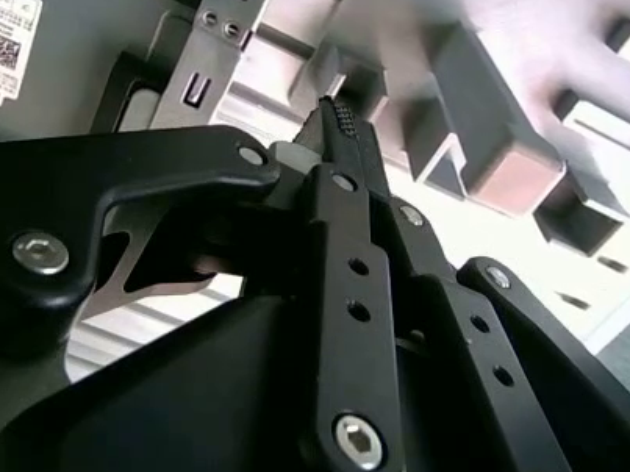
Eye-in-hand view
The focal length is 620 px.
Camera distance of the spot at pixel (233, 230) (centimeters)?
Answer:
Approximately 11.5 cm.
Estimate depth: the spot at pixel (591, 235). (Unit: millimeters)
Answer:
Approximately 385 mm.
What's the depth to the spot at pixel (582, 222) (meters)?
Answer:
Approximately 0.394 m.
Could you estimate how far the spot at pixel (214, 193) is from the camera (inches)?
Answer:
Approximately 4.2 in.
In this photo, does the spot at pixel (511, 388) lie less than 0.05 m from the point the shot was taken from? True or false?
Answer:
False.
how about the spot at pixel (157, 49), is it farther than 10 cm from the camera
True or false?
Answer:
True.
